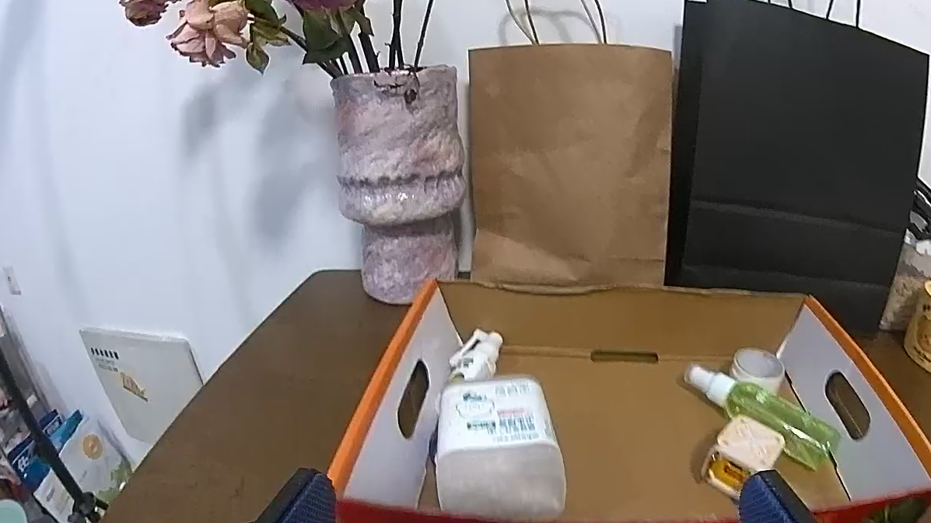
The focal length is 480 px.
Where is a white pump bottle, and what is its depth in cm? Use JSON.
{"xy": [497, 442], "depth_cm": 23.5}
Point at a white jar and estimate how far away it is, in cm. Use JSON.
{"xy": [757, 368], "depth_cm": 35.4}
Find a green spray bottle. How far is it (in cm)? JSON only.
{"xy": [773, 411], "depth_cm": 29.9}
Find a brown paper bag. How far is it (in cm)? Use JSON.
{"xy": [571, 166], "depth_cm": 44.0}
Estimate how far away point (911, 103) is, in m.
0.316
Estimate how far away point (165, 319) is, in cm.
67.0
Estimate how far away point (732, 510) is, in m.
0.263
